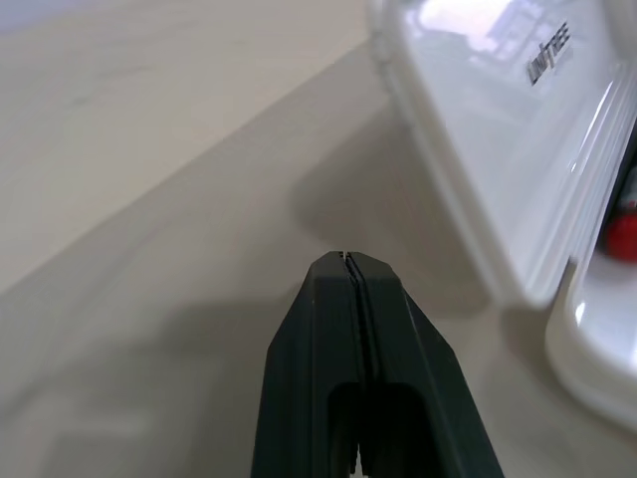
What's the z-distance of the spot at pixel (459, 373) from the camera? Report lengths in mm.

62 mm

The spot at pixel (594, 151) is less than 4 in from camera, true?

nope

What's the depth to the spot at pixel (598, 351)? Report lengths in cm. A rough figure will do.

10 cm

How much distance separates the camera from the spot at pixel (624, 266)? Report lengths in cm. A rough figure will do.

12 cm

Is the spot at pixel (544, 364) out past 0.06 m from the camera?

yep

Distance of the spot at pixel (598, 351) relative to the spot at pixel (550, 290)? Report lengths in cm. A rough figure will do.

2 cm

